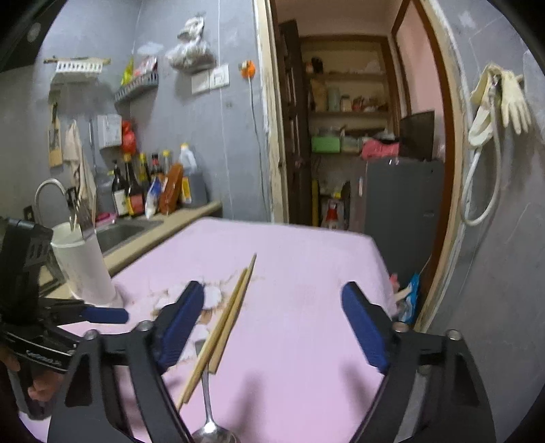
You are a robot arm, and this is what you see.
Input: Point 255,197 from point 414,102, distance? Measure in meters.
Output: 1.465 m.
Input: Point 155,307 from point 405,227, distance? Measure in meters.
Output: 1.143 m.
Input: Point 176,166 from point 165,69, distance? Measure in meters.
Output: 0.509 m.
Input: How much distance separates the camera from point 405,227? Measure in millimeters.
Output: 960 mm.
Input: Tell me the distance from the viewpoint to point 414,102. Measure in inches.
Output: 43.4 in.
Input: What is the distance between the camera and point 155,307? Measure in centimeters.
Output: 26.4 cm.
